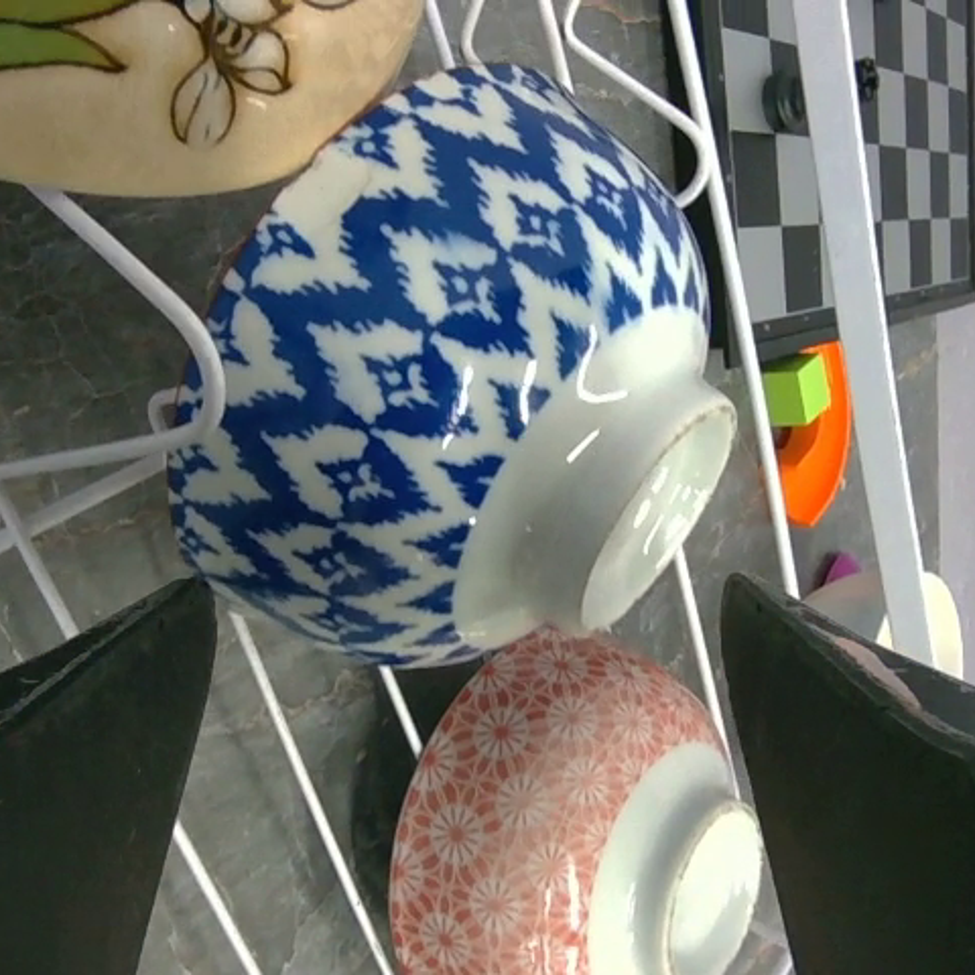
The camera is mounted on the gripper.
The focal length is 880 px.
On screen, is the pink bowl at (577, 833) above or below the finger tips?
below
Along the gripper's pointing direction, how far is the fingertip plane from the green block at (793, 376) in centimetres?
18.5cm
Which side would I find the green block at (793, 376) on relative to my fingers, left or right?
right
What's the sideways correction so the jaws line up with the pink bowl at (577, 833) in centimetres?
2.5cm right
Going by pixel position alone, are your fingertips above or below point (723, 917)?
above
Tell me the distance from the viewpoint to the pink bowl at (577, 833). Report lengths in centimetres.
20.2cm
